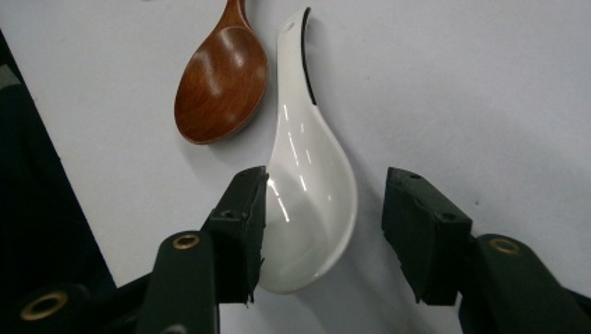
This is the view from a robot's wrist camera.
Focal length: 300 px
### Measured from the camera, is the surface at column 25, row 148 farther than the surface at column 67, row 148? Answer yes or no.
yes

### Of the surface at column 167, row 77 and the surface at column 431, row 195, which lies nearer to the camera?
the surface at column 431, row 195

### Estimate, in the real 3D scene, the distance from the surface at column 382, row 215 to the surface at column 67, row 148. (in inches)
6.0 in

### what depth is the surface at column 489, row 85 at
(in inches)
4.8 in

